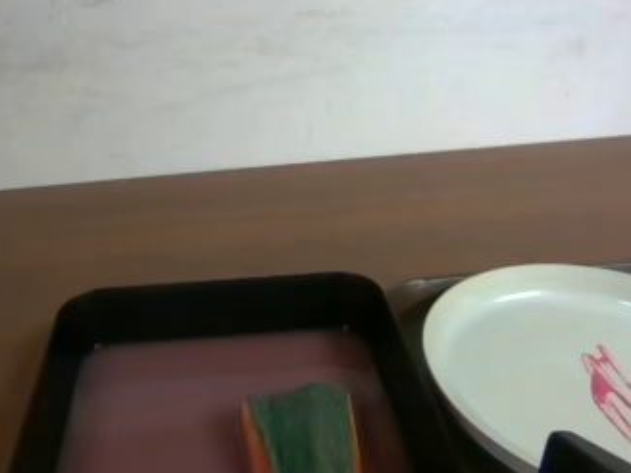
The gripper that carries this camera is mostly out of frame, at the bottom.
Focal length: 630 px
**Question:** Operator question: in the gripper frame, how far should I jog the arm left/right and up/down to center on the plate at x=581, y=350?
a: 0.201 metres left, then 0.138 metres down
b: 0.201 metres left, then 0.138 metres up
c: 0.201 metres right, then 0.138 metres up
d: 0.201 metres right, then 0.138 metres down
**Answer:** d

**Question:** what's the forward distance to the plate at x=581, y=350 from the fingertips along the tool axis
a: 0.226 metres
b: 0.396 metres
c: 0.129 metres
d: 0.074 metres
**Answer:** a

